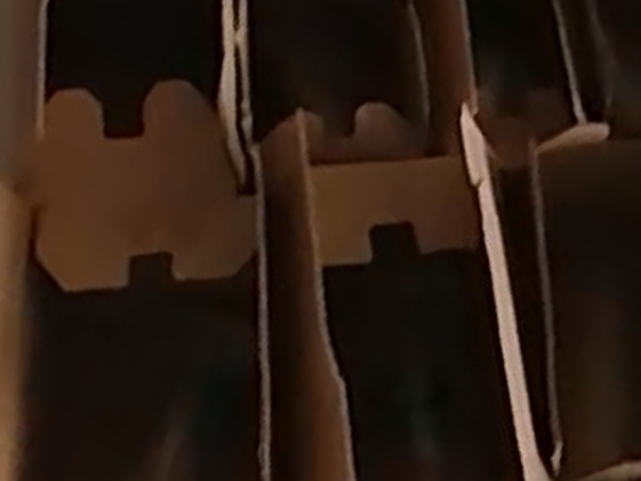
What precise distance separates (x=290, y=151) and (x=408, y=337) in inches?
7.84

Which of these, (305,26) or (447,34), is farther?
(305,26)

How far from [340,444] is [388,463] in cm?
20.9

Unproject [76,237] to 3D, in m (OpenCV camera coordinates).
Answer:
(-0.132, -0.001, 0.706)

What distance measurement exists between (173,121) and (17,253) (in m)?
0.120

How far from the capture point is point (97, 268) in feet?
2.272

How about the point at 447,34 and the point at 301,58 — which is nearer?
the point at 447,34

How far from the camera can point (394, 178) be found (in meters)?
0.747

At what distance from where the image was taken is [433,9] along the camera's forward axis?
82.6cm

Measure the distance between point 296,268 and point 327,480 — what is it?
106mm

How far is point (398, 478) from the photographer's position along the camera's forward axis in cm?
81.6

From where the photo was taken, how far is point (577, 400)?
823mm

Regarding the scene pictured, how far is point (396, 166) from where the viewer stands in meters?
0.745

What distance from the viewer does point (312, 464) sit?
0.623 meters

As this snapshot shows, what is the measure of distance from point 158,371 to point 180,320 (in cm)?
3.5

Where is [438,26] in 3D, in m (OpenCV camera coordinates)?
(0.074, -0.134, 0.822)

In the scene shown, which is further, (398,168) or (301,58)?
(301,58)

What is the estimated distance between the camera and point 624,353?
800 mm

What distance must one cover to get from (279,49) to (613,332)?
0.331 meters

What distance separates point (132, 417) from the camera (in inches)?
30.72

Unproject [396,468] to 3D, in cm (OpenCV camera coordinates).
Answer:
(4.8, 14.3, 81.9)
